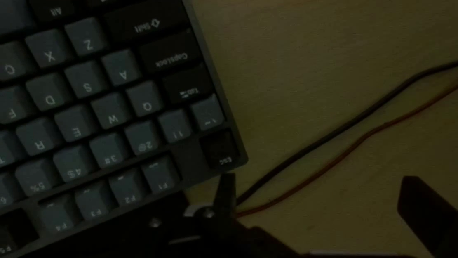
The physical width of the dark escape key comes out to 2.0 centimeters.
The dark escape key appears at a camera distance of 18.7 centimeters.
